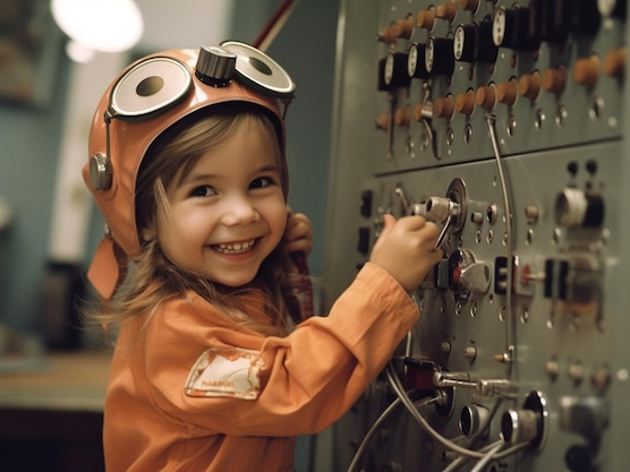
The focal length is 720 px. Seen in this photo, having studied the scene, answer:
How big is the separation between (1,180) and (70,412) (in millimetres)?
929

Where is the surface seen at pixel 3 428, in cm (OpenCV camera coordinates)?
(-93, 58, 214)

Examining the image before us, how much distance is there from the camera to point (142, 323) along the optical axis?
99cm

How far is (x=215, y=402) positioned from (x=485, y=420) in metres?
0.32

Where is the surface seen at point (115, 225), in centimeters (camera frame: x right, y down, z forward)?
(-30, -2, 107)

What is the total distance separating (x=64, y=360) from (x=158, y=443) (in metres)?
1.69

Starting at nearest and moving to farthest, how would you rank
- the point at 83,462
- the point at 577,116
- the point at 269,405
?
the point at 577,116
the point at 269,405
the point at 83,462

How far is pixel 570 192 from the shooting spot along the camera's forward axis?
68cm

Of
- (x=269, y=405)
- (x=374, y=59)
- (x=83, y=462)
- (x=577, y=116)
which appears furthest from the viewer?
(x=83, y=462)

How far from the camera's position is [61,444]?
7.50 feet

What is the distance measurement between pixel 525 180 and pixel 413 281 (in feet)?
0.62

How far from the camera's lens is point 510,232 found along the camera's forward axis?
0.78 metres

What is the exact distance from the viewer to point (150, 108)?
3.10ft

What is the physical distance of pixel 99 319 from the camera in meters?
1.05

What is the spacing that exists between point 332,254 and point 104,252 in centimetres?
38

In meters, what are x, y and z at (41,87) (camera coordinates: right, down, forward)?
(-0.99, -0.54, 2.59)

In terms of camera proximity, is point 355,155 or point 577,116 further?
point 355,155

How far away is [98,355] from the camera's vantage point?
262cm

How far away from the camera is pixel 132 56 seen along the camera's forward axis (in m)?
2.55

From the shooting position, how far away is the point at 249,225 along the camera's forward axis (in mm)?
996

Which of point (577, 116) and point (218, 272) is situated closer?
point (577, 116)

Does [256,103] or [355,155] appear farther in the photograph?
[355,155]

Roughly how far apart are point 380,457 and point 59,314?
5.85ft
